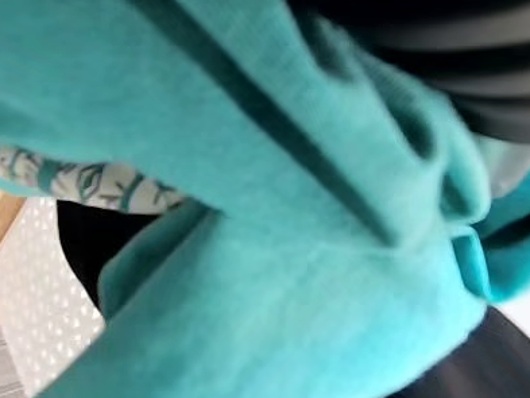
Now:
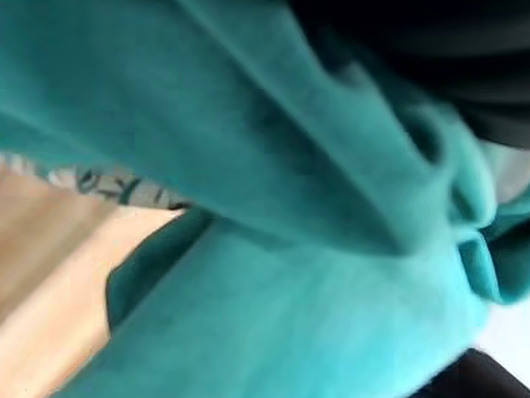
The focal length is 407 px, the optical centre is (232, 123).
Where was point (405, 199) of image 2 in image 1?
moved
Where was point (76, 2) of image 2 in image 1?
moved
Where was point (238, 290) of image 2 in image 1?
moved
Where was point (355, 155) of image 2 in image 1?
moved
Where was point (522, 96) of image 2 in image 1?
on the gripper
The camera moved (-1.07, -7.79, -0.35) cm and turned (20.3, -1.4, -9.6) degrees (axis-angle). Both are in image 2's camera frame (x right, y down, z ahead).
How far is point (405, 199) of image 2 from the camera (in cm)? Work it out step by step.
Same point in image 1: it moved, so can't triangulate
Depth ≈ 6.9 cm
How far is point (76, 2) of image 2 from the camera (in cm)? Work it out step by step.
Same point in image 1: it moved, so can't triangulate
Depth ≈ 6.5 cm
